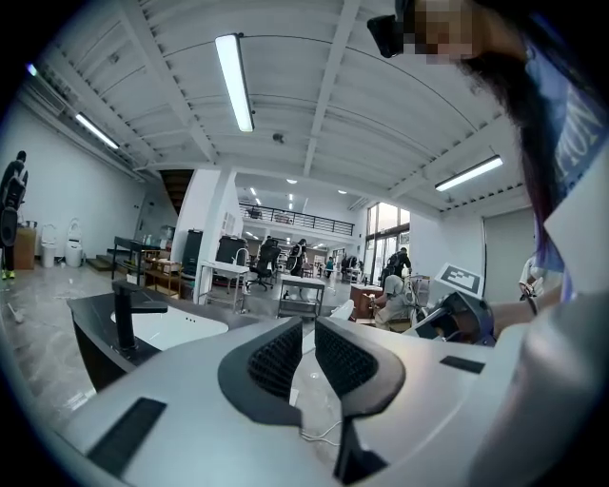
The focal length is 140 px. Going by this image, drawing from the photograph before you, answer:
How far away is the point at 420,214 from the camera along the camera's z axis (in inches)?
121.81

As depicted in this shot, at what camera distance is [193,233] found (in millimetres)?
2510

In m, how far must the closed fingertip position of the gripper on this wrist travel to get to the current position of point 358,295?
2.63

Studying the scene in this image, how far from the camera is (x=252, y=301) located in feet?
8.15

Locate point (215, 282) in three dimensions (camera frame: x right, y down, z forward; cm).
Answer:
(-184.1, 75.9, 257.9)

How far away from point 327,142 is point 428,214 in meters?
3.17

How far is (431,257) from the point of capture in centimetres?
342.1

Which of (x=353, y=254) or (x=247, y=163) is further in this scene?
(x=353, y=254)

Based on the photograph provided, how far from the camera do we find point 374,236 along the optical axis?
490.5 cm

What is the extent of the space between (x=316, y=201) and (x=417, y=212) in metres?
3.20

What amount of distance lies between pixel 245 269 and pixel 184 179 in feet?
10.06

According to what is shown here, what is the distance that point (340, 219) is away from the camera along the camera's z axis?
16.698 feet

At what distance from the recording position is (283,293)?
7.886 ft

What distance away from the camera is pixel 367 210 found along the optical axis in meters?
5.16

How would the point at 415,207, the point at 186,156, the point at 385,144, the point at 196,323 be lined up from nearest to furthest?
the point at 196,323 < the point at 385,144 < the point at 186,156 < the point at 415,207

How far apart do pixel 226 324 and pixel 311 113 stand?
2.29 m

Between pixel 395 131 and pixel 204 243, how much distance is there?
135.73 inches

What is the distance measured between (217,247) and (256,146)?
208.0cm

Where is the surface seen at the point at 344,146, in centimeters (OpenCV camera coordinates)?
(60.0, -157.0, 196.4)

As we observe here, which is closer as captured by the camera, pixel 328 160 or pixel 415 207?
pixel 328 160

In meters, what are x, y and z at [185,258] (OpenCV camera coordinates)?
(-2.487, 0.261, 2.428)

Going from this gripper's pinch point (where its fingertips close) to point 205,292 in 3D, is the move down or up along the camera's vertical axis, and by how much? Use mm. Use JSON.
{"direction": "down", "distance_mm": 778}

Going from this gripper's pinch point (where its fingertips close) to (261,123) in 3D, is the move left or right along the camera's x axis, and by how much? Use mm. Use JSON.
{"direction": "left", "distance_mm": 677}

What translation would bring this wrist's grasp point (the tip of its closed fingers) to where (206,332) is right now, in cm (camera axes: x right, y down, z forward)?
(-39.4, 28.4, 33.2)

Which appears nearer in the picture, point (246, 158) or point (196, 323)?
point (196, 323)

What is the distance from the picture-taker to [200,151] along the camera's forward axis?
89.93 inches

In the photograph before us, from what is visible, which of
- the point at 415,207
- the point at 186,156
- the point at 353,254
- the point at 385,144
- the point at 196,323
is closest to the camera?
the point at 196,323
